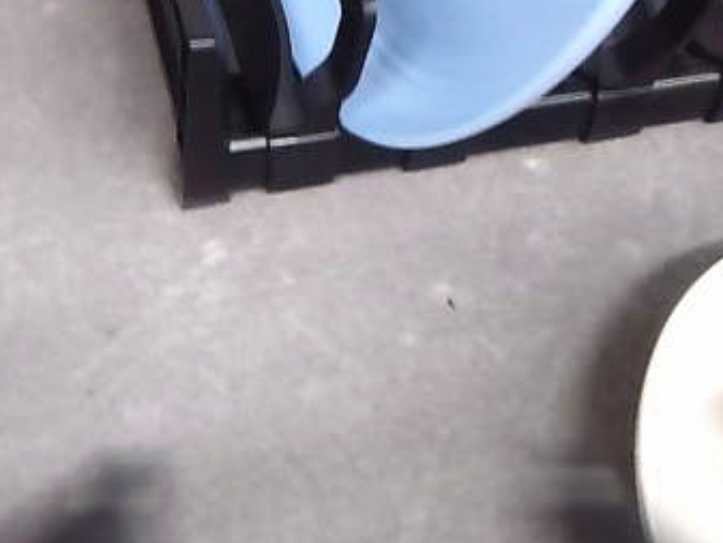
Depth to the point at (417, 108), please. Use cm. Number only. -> 30.7
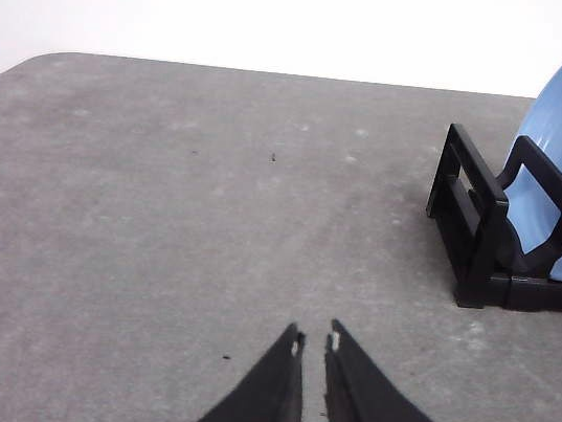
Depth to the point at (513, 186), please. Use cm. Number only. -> 36.2
